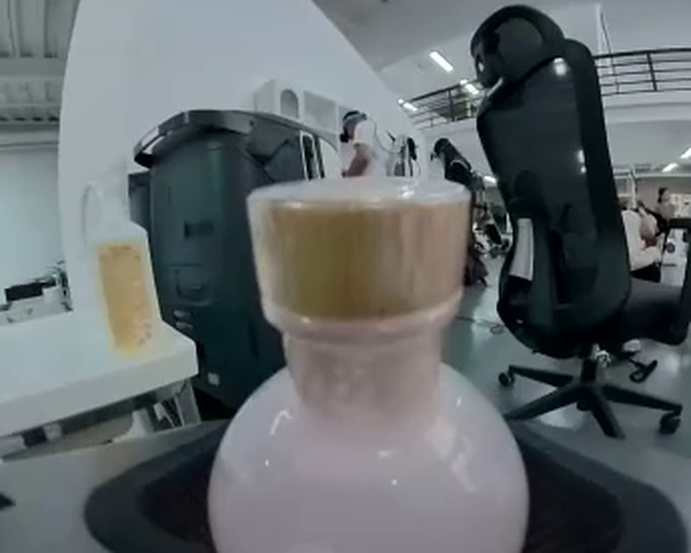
Prompt: Is the point at (581, 149) further away from the camera than the bottle at (367, 495)? Return JSON.
Response: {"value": true}

Prompt: Now find how far the point at (441, 429) is from the point at (505, 313). I need it in inches. A rough figure will do. Return JSON.
Response: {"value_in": 33}

Prompt: How far is the point at (469, 95) from where the picture was taken, in inches? A rough figure will do. Return JSON.
Response: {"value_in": 206}

Prompt: Next: depth of the point at (557, 341) minus depth of the point at (441, 429). I need it in inches. A rough figure will do. Return JSON.
Response: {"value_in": 22}

Prompt: Tell me the distance from the camera to the point at (505, 313). I need it in inches. A rough figure will do. Return JSON.
Response: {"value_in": 31}

